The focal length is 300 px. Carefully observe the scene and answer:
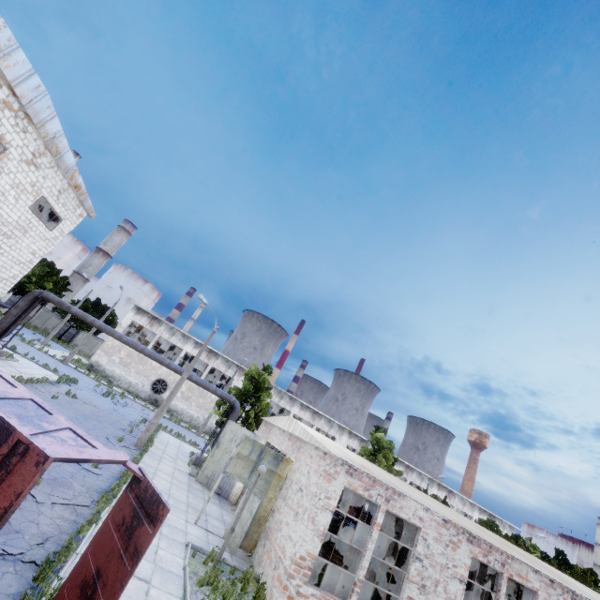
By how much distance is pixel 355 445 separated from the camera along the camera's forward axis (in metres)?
46.2

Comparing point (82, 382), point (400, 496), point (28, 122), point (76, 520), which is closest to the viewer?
point (76, 520)

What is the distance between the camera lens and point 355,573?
10516 millimetres

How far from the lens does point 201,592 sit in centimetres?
868

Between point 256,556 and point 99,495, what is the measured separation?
6.53m

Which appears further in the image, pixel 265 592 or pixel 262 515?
pixel 262 515

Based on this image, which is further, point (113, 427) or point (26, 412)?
point (113, 427)

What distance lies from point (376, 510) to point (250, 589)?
5.08 metres

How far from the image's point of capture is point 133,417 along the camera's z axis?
1038 inches

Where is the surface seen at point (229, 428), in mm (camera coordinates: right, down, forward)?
(-4553, 8292, 19297)

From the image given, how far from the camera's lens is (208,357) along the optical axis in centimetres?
4253

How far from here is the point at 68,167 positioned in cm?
1688

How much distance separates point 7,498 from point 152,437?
20582mm

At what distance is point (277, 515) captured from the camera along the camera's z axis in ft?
41.1

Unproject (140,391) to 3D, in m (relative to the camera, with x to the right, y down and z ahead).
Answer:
(-20.66, 11.82, 38.78)

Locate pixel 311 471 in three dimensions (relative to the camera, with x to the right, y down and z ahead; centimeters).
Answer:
(47, 692, 1214)

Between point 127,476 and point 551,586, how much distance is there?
18940mm

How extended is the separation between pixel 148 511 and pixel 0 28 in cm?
1631

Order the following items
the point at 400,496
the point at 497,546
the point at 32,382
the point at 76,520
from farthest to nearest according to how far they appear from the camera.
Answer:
the point at 32,382, the point at 497,546, the point at 400,496, the point at 76,520

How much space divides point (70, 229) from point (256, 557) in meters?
22.3

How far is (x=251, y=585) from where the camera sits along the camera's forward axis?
34.6ft

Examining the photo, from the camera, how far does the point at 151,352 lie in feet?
75.4

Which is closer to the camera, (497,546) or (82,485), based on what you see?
(82,485)
